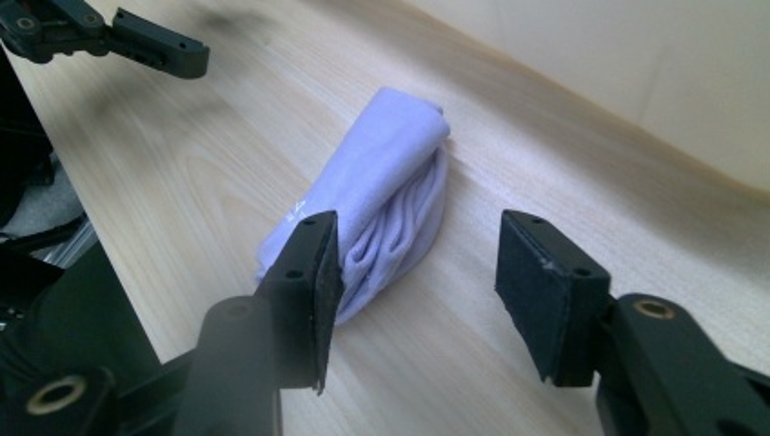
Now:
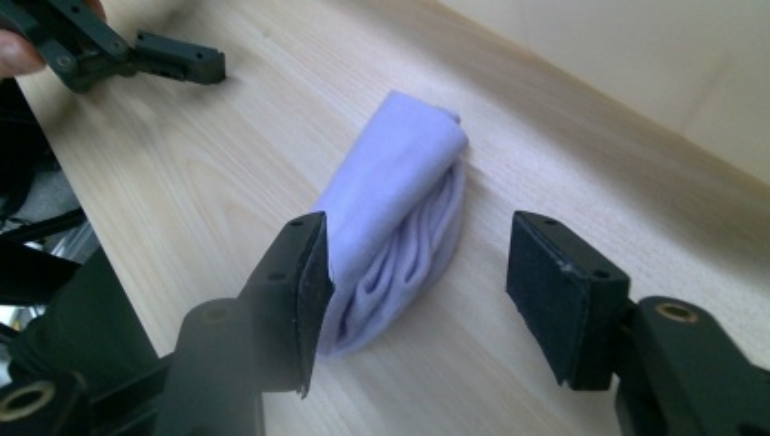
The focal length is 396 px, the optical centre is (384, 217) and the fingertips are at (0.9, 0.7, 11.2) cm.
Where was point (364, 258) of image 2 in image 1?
[352, 232]
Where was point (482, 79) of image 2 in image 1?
[464, 81]
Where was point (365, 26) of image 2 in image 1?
[359, 35]
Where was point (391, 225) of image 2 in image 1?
[379, 202]
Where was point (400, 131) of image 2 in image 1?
[388, 121]
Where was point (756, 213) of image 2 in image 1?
[705, 194]
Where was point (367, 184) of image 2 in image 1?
[357, 168]
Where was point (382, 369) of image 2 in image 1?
[367, 345]
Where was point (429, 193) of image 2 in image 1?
[414, 176]
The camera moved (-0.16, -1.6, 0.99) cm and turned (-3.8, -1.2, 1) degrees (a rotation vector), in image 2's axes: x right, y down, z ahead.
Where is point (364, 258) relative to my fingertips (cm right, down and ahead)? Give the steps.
Match in image 1: (352, 232)
Lens distortion: small
Without the rotation = (352, 232) rotated by (3.8, 1.2, -1) degrees = (360, 206)
Shift in y = 206 - 258 = -52 px
Pixels from centre = 206 - 217 = -11 px
Depth = (focal length * move down - pixels from centre * move ahead) / shift = (396 * (-1.6) - (-11) * 0.99) / (-52) = (-633.6 - (-10.89)) / (-52) = -622.71 / (-52) = 12.0 cm
Right of the camera = (x - centre x) * depth / focal length = (364 - 384) * 12.0 / 396 = -0.6 cm
Down from the camera = (y - centre y) * depth / focal length = (258 - 217) * 12.0 / 396 = 1.2 cm
From the fingertips = (right, down, depth) - fingertips = (-0.6, 1.2, 12.0) - (0.9, 0.7, 11.2) = (-1.5, 0.5, 0.8) cm
If I closed now, would that point be between the fingertips? maybe
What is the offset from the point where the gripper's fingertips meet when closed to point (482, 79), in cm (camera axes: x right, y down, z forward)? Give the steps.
Match in image 1: (464, 81)
Lens distortion: small
Without the rotation = (464, 81) rotated by (3.8, 1.2, -1) degrees = (472, 49)
Shift in y = 49 - 79 = -30 px
Pixels from centre = 49 - 217 = -168 px
Depth = (focal length * move down - pixels from centre * move ahead) / shift = (396 * (-1.6) - (-168) * 0.99) / (-30) = (-633.6 - (-166.32)) / (-30) = -467.28 / (-30) = 15.6 cm
Right of the camera = (x - centre x) * depth / focal length = (482 - 384) * 15.6 / 396 = 3.9 cm
Down from the camera = (y - centre y) * depth / focal length = (79 - 217) * 15.6 / 396 = -5.4 cm
From the fingertips = (right, down, depth) - fingertips = (3.9, -5.4, 15.6) - (0.9, 0.7, 11.2) = (3.0, -6.1, 4.4) cm
If I closed now, would that point be between the fingertips? no
